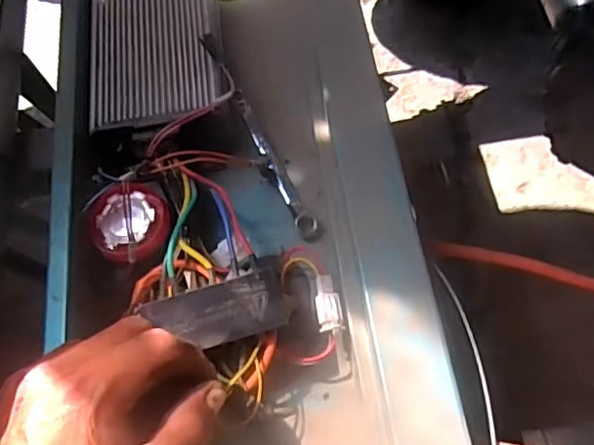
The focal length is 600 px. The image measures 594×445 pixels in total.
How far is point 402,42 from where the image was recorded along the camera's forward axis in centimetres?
91.6

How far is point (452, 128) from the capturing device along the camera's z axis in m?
0.796

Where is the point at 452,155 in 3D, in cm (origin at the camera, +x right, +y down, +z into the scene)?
(20.1, -8.6, 78.2)

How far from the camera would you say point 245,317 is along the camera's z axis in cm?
34.5

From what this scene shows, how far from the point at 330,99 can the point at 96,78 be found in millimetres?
170

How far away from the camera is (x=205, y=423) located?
0.293 m

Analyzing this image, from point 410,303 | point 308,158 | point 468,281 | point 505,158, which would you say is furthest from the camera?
point 505,158

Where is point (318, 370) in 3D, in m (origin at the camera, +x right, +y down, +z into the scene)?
(0.013, 0.094, 0.383)

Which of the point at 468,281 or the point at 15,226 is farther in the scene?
the point at 468,281

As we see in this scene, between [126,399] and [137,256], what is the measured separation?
0.420ft

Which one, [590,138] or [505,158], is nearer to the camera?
[590,138]

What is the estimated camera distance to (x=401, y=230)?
36.1cm

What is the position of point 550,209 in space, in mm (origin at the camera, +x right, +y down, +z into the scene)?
(315, -16, 753)

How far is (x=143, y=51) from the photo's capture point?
45.5cm

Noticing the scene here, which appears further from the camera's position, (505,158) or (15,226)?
(505,158)

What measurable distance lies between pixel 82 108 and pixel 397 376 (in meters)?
0.275

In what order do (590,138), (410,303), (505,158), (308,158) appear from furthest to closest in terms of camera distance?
(505,158) > (590,138) > (308,158) > (410,303)

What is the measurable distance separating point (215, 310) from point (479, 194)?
1.667ft

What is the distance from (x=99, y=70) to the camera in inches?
17.22

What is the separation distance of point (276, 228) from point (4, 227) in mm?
199

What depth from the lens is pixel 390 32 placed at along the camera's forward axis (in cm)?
91.4

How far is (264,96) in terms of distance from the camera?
1.688 ft

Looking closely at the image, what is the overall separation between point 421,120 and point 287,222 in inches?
15.49
